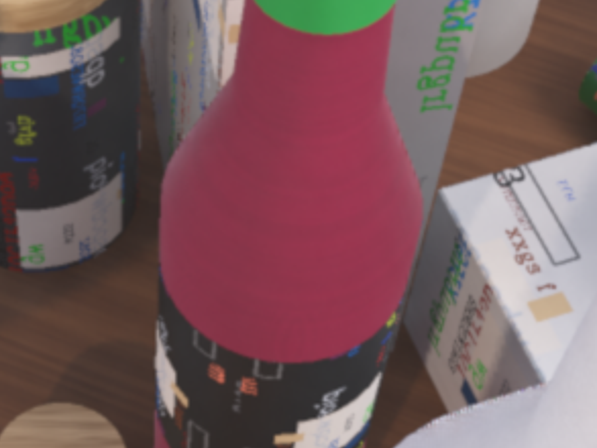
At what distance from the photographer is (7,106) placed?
46.6 cm

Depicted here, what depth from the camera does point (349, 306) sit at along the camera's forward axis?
1.262 feet

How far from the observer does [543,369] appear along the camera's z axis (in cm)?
45.4

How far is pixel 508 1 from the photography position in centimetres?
57.3

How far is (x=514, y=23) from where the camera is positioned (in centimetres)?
58.7

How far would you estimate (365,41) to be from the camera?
0.333m

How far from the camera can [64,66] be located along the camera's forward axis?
0.456 metres

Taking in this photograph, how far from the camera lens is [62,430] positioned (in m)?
0.487
